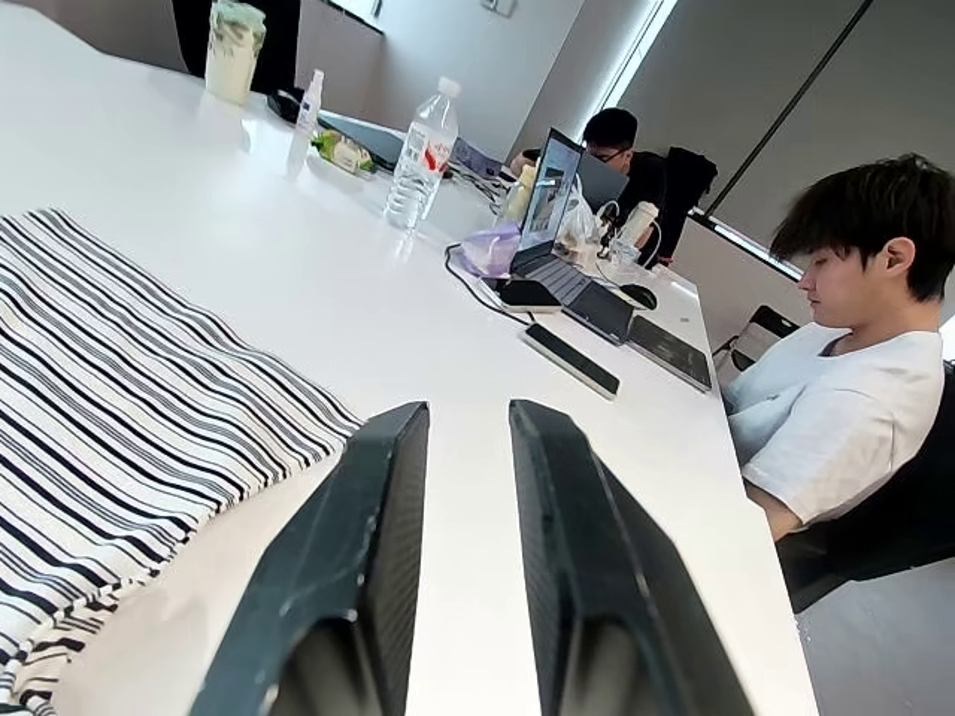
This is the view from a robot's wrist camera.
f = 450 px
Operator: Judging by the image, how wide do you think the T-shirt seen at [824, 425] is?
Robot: 12.6 in
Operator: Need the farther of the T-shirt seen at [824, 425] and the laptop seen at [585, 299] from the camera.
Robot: the laptop
